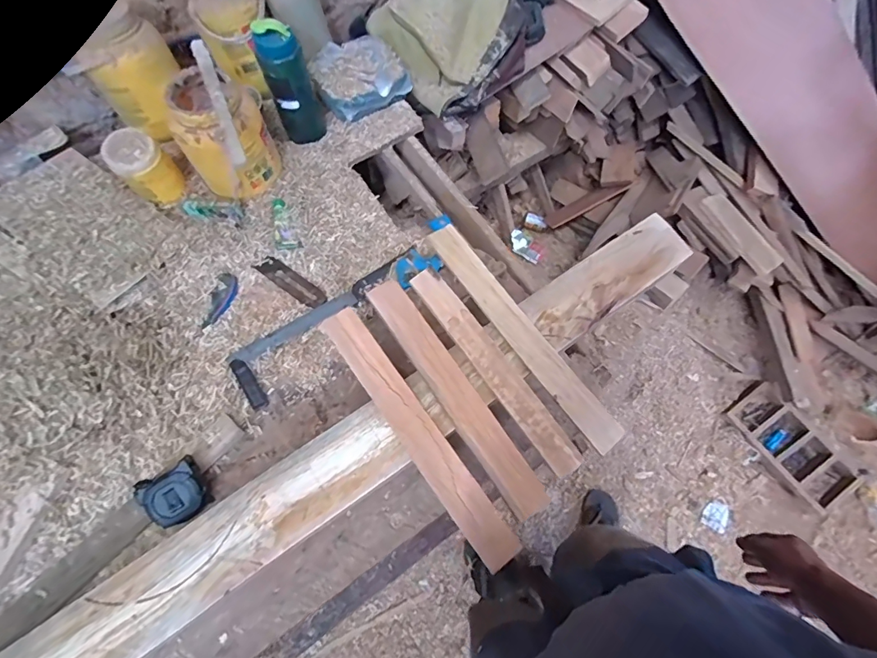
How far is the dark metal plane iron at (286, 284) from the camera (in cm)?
84.6
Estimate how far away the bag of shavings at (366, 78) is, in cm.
99.5
